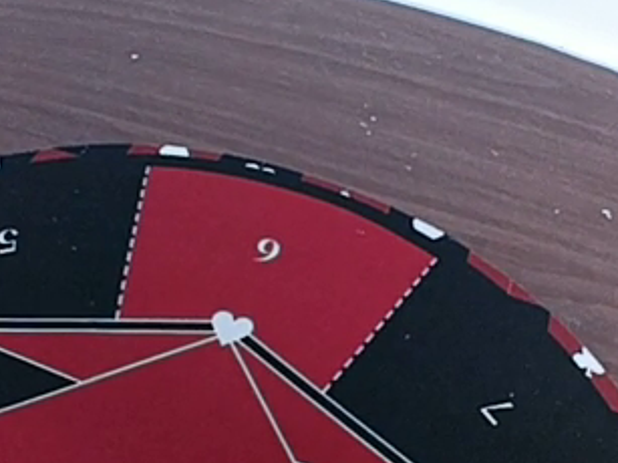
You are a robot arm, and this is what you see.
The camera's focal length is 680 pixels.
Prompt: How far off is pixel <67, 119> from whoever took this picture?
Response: 34.4 cm

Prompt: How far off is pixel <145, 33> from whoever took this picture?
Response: 40.6 cm

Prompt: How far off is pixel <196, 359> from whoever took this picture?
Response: 25.6 cm

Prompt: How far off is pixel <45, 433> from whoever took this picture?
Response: 22.6 cm

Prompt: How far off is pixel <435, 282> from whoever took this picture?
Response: 29.6 cm

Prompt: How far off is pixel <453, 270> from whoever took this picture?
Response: 30.1 cm

